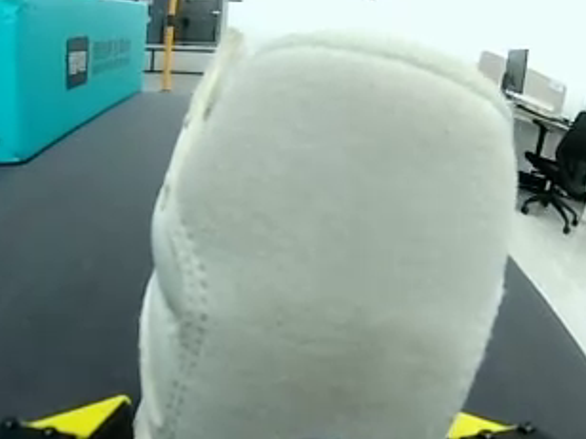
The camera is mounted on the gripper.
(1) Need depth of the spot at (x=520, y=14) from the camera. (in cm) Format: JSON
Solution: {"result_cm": 280.8}
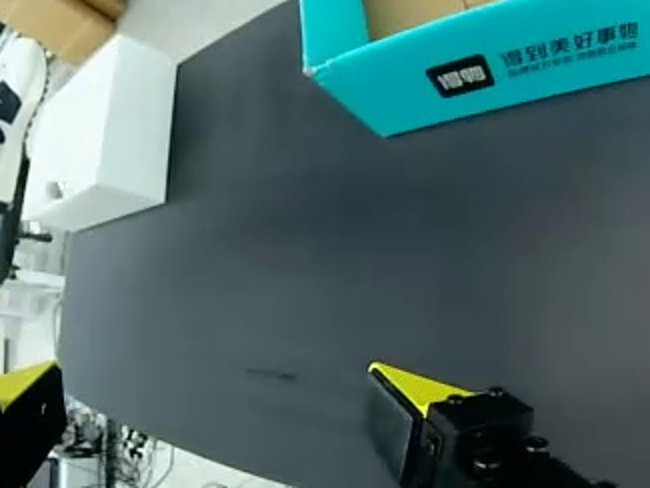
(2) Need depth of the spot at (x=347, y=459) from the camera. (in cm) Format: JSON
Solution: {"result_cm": 43.1}
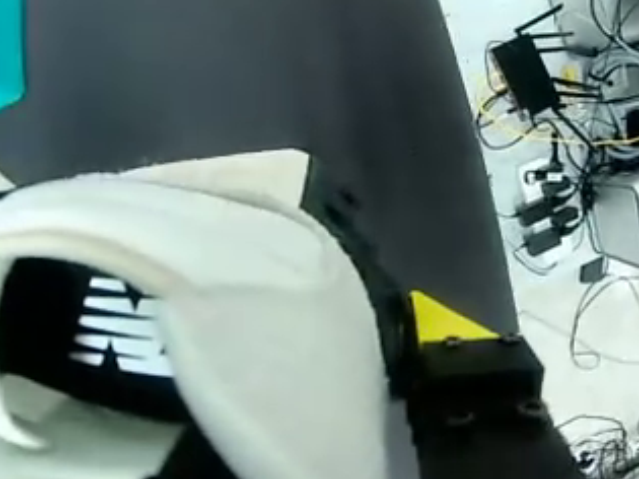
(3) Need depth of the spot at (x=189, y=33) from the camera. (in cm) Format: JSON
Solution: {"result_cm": 32.9}
